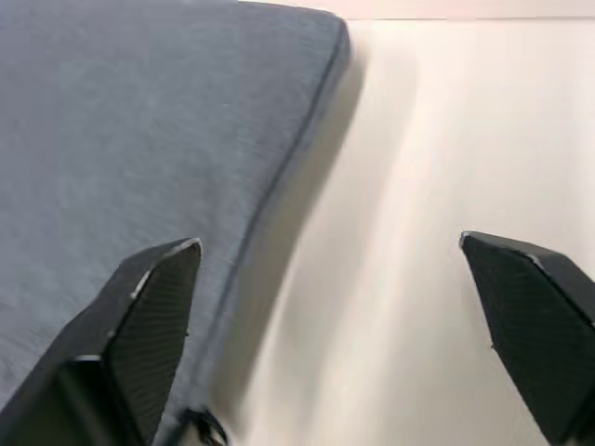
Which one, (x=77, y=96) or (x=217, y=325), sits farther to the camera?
(x=77, y=96)

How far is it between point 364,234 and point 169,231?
0.287ft

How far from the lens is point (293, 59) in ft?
0.572

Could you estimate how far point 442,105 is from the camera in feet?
0.658

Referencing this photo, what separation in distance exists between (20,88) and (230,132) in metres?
0.128

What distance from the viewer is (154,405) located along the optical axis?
6.9cm

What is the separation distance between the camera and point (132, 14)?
220 mm

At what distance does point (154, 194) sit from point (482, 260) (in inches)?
4.74

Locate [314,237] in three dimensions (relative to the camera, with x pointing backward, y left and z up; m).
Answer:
(-0.176, -0.008, -0.007)

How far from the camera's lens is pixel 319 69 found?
171 mm

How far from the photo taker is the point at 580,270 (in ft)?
0.226

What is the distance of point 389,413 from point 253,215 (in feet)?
0.295

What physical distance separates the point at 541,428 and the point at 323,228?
0.387ft

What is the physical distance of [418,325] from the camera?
149 mm

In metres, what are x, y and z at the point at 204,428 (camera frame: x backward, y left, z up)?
(-0.124, 0.032, -0.070)

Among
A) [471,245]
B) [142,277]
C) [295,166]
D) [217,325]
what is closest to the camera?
[142,277]

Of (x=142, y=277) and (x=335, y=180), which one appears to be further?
(x=335, y=180)

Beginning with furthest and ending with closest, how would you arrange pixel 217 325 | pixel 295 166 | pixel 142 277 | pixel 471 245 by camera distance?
pixel 295 166, pixel 217 325, pixel 471 245, pixel 142 277

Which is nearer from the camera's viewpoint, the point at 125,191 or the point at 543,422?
the point at 543,422

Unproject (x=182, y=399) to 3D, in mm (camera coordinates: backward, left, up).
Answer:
(-117, 37, -57)

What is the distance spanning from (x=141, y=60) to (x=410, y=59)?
15.3cm

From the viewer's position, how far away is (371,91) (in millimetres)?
213

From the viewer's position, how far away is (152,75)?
7.26 inches
